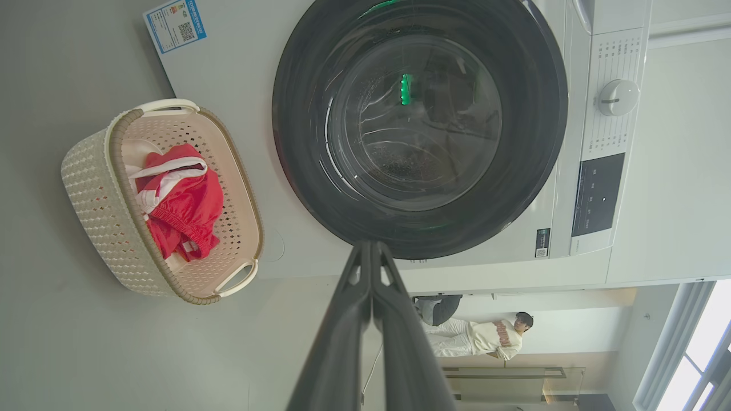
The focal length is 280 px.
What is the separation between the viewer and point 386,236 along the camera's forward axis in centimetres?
51.7

